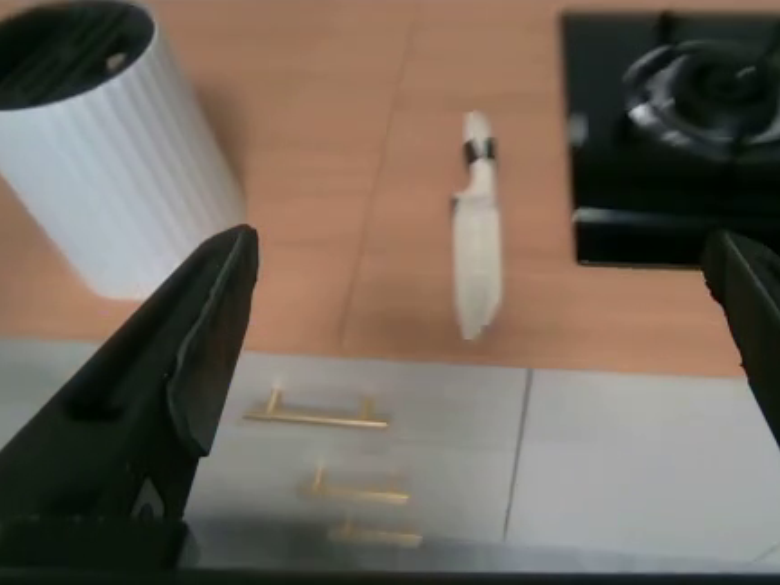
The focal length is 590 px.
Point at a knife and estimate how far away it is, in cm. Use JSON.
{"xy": [481, 246], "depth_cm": 48.5}
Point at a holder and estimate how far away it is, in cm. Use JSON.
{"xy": [94, 141], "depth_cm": 38.9}
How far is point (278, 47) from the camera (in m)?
0.689
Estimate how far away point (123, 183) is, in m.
0.420
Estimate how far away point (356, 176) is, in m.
0.559
